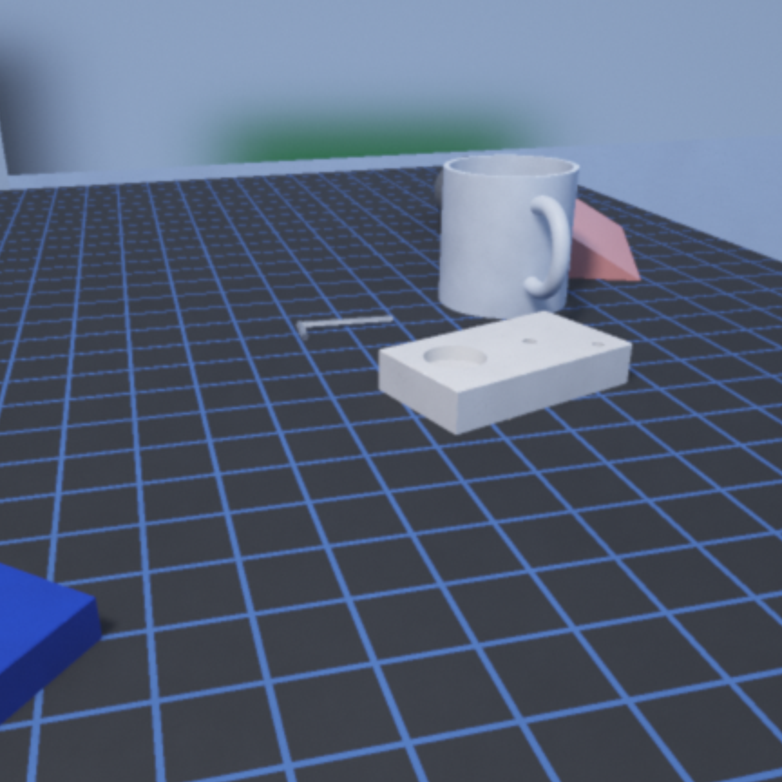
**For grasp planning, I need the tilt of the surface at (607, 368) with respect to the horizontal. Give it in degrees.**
90

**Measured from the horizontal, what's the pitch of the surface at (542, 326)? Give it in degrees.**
0

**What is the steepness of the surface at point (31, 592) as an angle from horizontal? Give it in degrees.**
0

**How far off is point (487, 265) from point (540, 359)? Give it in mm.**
124

